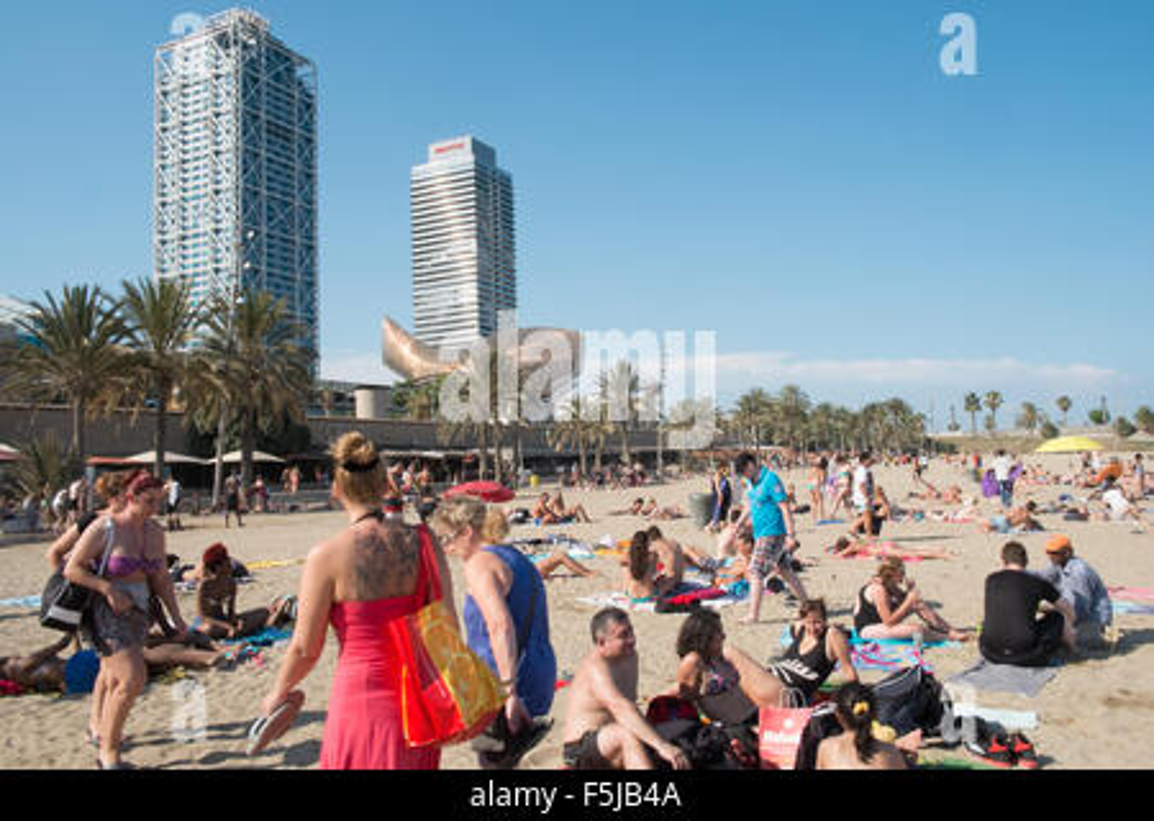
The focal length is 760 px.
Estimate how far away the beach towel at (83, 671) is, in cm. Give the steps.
Edges: (81, 649), (81, 694)
Real span ≈ 33.2 cm
Span in pixels = 694 − 649 = 45 px
Distance from the camera = focal length × real span ÷ span in pixels = 760 × 33.2 ÷ 45 = 560.7 cm
